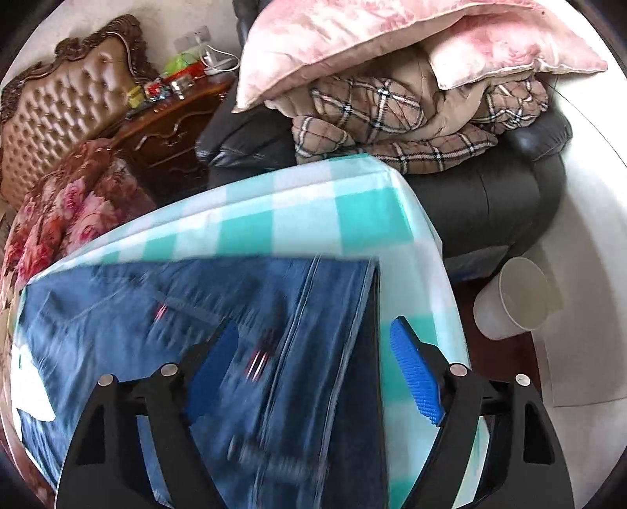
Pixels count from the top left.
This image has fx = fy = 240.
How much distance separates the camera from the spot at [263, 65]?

27.9 cm

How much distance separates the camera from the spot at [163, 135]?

68.8 cm

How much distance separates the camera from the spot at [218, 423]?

11.3 cm

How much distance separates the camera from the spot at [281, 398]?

11.5 cm

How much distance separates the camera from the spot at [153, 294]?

17.5 cm

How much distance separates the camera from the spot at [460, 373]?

6.8 cm

